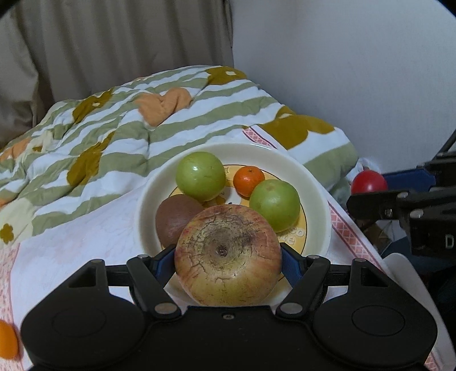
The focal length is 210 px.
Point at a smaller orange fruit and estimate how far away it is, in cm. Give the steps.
Position in the image: (247, 177)
Edges: (237, 191), (257, 167)
Size in pixels = √((257 − 237)² + (191 − 167)²) = 31 px
Actual size ≈ 3.6 cm
Distance = focal length × actual size / size in pixels = 210 × 3.6 / 31 = 24.4 cm
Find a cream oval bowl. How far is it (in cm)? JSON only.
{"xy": [270, 160], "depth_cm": 26.2}
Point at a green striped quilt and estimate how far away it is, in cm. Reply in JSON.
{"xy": [92, 149], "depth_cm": 58.3}
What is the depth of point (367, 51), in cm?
42.8
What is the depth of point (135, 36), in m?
0.835
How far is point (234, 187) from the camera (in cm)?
24.5
